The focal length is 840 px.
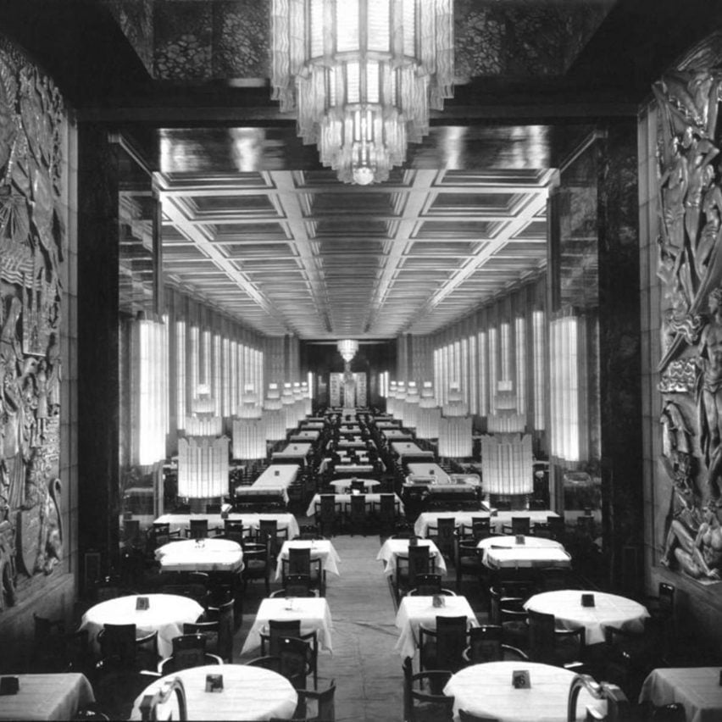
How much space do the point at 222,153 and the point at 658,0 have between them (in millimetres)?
5443

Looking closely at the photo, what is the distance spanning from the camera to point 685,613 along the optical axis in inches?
309

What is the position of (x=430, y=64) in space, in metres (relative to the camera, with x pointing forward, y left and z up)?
(5.30, -0.44, 1.87)

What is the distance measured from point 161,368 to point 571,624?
6.80 meters

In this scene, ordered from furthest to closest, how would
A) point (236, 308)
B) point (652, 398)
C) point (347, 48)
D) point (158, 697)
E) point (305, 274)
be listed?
point (236, 308), point (305, 274), point (652, 398), point (347, 48), point (158, 697)

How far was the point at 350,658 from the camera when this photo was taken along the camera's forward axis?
8.95 metres

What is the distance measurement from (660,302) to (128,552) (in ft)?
22.1

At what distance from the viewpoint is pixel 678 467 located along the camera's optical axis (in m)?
7.87

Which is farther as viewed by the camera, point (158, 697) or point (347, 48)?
point (347, 48)

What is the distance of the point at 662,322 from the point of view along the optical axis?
8.45m

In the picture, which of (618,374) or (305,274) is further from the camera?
(305,274)

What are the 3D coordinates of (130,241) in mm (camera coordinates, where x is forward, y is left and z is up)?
(10922, 3013, 1554)

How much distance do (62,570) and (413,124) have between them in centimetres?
578

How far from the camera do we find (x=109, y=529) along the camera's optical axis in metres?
9.15

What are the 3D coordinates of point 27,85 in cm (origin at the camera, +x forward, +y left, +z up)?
(745, 297, 246)

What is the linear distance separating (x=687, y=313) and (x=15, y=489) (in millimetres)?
6063

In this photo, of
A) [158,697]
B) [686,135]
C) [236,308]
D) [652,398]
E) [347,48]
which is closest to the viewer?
[158,697]

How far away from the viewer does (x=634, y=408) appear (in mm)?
9141

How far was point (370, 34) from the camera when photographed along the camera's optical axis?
5.04 m

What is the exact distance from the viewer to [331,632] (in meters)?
9.59

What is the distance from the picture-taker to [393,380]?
55719 mm

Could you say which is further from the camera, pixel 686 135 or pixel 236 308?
pixel 236 308

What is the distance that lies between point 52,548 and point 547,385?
751cm
